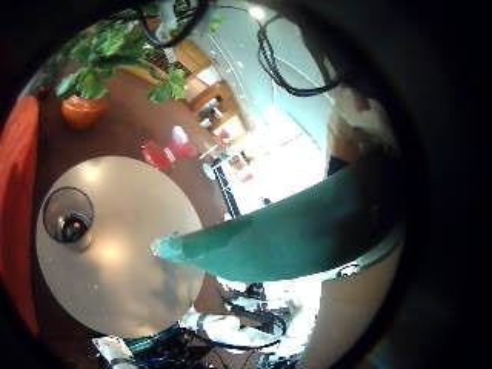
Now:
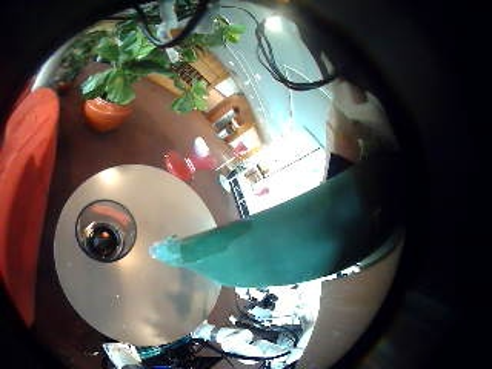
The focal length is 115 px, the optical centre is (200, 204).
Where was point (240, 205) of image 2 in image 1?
[226, 193]
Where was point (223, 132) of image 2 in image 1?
[206, 121]
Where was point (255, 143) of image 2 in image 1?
[239, 131]
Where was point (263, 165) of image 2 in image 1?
[248, 152]
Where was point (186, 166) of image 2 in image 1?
[165, 156]
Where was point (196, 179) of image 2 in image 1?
[176, 167]
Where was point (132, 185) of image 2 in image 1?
[104, 176]
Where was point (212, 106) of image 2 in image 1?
[194, 96]
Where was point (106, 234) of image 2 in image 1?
[77, 224]
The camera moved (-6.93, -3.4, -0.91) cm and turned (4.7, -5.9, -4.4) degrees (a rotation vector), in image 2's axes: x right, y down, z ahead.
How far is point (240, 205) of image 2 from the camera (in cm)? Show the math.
Match in image 1: (226, 193)
Lens distortion: small
Corrected for the turn = (226, 193) rotated by (-4.7, 5.9, 4.4) degrees = (239, 205)
Disparity in x = 239 - 240 = -1 px, too small to triangulate
Depth by eye ~ 340.9 cm
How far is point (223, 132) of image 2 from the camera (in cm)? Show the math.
Match in image 1: (206, 121)
Lens distortion: too large to triangulate
Depth by eye ~ 568.3 cm
